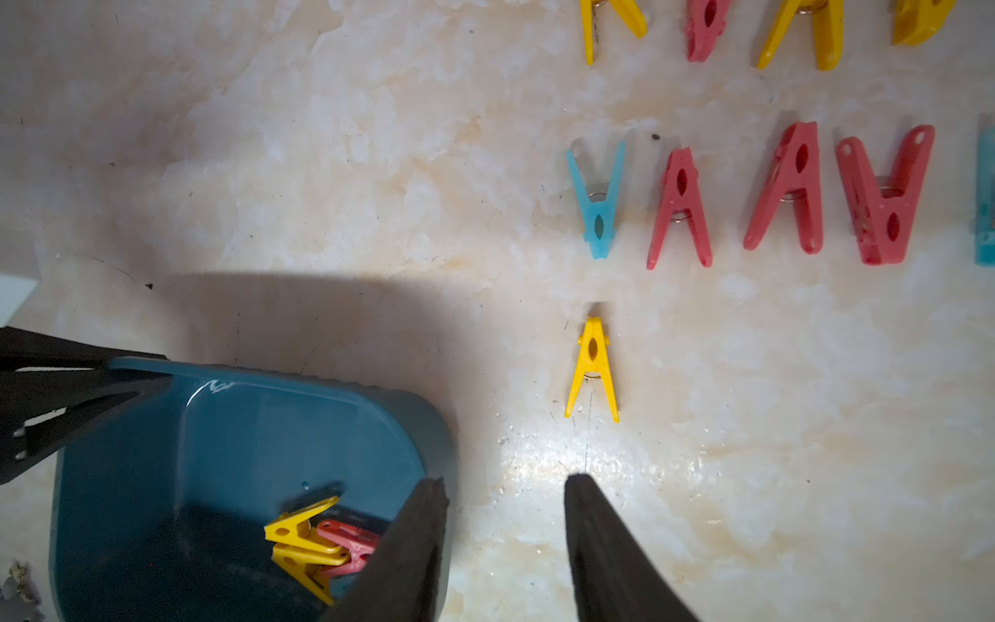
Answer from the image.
Camera distance of the lone yellow clothespin near (593, 369)?
Around 191 millimeters
Does the direction the gripper faces take it within 30 millimeters of the lone yellow clothespin near (593, 369)? (yes/no)
No
